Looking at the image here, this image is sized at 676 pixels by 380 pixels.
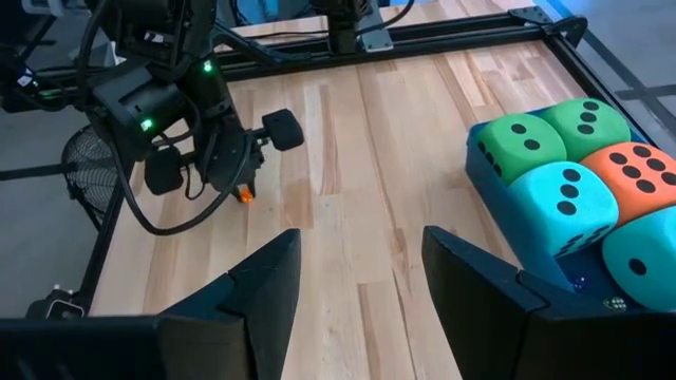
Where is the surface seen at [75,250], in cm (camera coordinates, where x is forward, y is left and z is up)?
(144.1, 110.9, -26.7)

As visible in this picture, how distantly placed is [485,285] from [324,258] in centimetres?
35.7

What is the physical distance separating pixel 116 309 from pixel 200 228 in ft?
0.429

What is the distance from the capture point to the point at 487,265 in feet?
0.254

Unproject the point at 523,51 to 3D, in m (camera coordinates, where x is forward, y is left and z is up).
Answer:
(0.616, -0.338, 0.248)

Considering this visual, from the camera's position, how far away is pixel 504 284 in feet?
0.222

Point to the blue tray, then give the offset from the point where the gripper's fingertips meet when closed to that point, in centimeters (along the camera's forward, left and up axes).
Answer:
[488,182], offset (30.7, -17.4, 2.6)

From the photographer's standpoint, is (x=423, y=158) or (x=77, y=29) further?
(x=77, y=29)

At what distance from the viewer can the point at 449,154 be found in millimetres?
494

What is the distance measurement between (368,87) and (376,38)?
111 millimetres

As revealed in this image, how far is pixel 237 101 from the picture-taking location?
604 millimetres

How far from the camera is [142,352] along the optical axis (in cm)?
3.6

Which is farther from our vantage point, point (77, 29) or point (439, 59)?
point (77, 29)

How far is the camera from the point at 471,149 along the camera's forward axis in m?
0.437

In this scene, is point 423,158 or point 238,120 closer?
point 238,120

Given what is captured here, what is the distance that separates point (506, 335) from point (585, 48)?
2435 millimetres

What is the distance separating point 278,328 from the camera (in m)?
0.079

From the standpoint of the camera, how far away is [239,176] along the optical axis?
35.4cm
